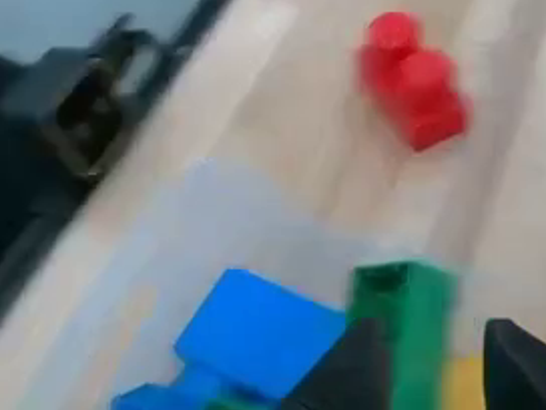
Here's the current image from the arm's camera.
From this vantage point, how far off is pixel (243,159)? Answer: About 32.6 cm.
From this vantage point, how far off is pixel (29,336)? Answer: About 29.3 cm.
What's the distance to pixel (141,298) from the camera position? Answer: About 29.2 cm.
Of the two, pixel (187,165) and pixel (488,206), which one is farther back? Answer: Pixel (187,165).
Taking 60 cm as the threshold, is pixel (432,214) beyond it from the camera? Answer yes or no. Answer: No.
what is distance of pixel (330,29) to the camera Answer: About 37.0 cm.
